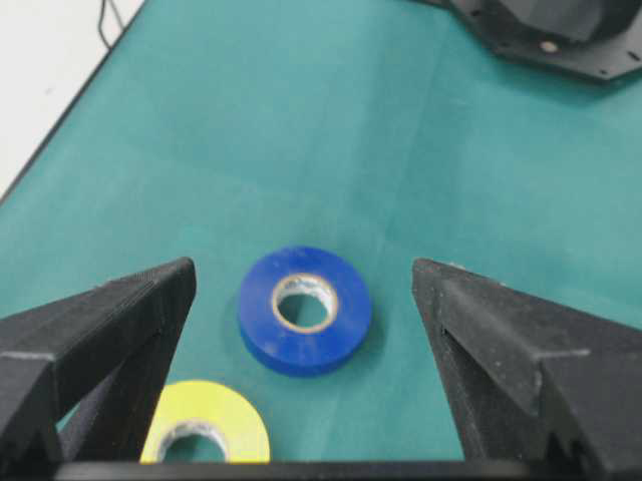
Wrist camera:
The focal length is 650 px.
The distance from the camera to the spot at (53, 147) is 0.410 m.
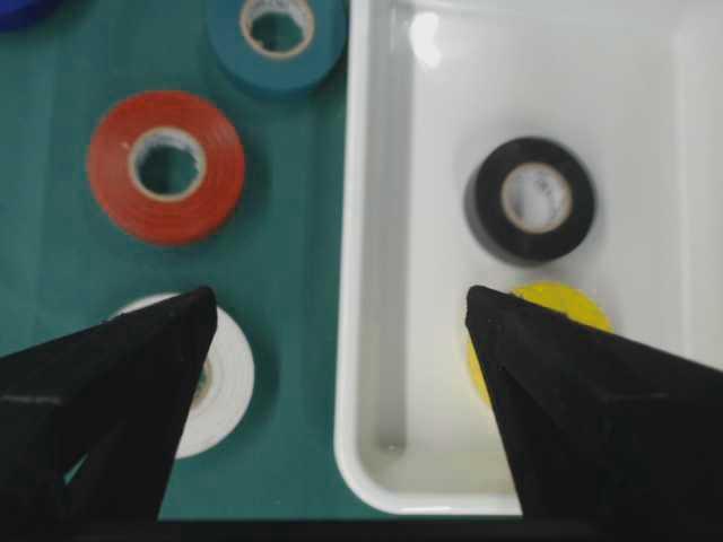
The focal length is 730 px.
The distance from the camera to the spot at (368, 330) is 0.364 m.
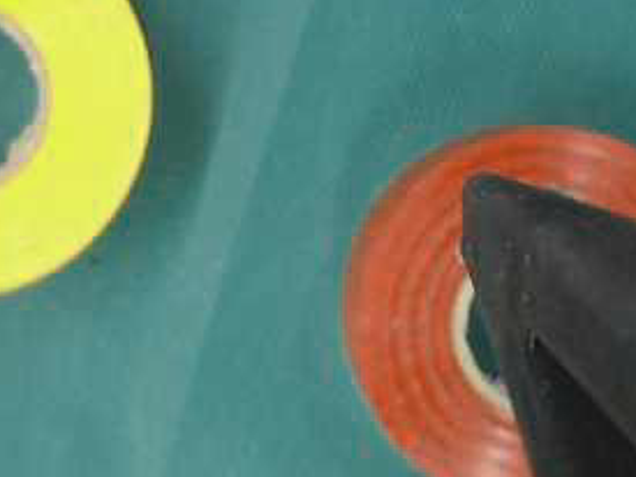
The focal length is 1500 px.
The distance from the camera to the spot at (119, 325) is 0.289 m.
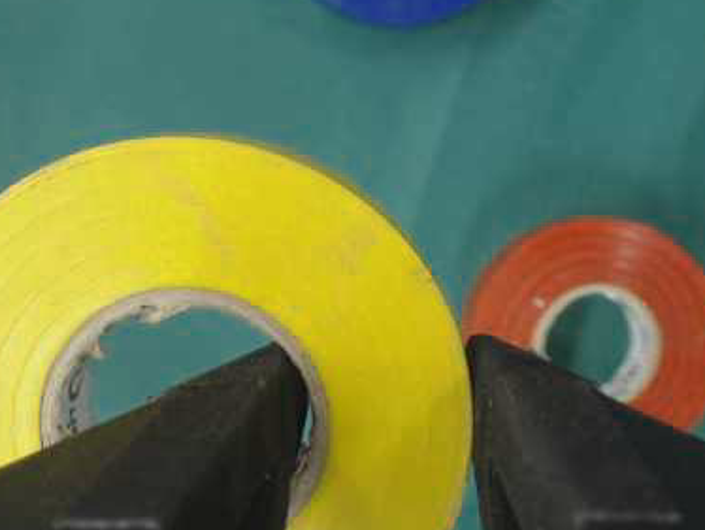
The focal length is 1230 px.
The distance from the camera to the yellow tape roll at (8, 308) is 0.138 m.
